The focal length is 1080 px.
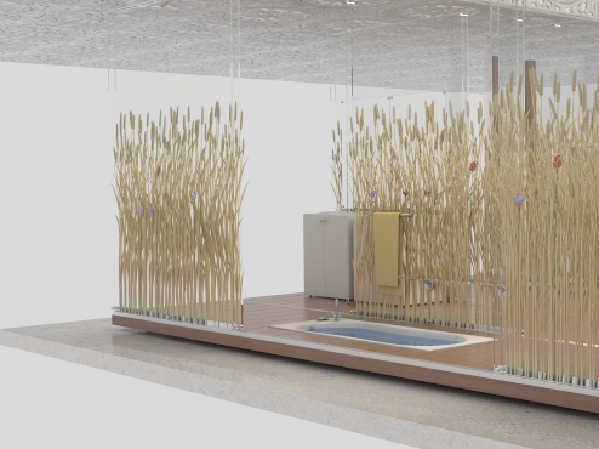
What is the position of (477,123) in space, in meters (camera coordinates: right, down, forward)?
(1.30, -0.74, 7.80)

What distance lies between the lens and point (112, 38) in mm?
9310

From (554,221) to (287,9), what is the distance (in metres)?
5.32

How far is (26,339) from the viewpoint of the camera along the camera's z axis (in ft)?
30.3

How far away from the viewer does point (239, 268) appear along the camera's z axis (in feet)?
26.5

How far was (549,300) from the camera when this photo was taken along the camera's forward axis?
19.1ft

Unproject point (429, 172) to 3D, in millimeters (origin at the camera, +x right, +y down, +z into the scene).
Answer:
(997, -394, 8180)

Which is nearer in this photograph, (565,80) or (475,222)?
(565,80)

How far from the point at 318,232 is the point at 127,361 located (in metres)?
2.87

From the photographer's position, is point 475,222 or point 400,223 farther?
point 400,223

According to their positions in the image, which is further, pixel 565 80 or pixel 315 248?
pixel 315 248

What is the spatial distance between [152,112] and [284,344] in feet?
7.89

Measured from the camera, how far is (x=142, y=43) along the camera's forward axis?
8936 mm

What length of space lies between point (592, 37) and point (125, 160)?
187 inches

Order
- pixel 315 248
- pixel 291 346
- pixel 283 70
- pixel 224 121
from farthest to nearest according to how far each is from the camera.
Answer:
1. pixel 283 70
2. pixel 315 248
3. pixel 224 121
4. pixel 291 346

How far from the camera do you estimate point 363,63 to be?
871 centimetres

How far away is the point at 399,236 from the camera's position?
839 cm

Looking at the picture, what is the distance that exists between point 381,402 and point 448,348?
1014mm

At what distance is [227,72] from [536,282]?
10.4 feet

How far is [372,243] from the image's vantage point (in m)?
8.70

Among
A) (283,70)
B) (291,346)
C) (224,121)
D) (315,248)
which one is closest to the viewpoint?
(291,346)

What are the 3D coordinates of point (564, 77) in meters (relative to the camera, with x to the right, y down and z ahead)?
(1.42, -0.79, 5.70)

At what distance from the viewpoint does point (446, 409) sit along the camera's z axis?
6.01 metres
